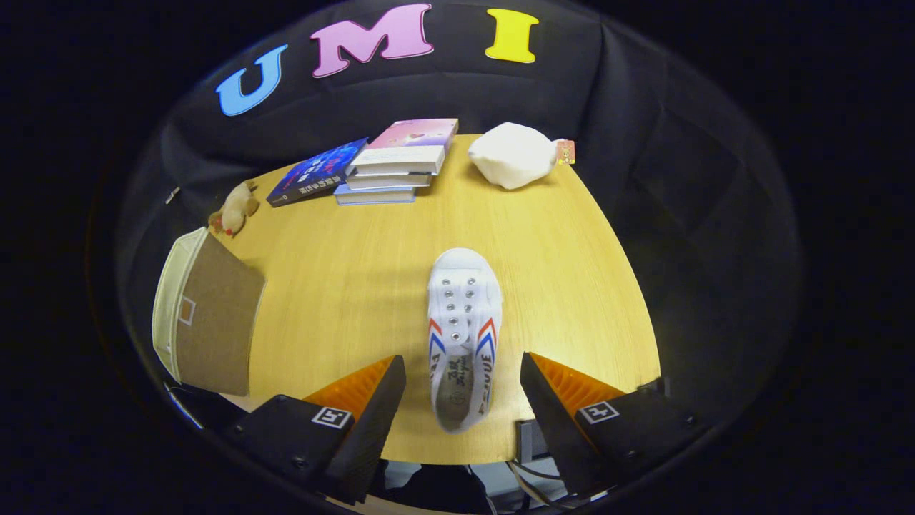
How wide must the gripper open to fit around the white canvas shoe?
[A] 5.7 inches
[B] 2.8 inches

[B] 2.8 inches

Who's farther from the camera here, the round wooden table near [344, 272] or the dark blue book?
[A] the dark blue book
[B] the round wooden table

[A] the dark blue book

In this picture, how far from the camera is the white canvas shoe?
[A] 5.8 inches
[B] 9.2 inches

[B] 9.2 inches

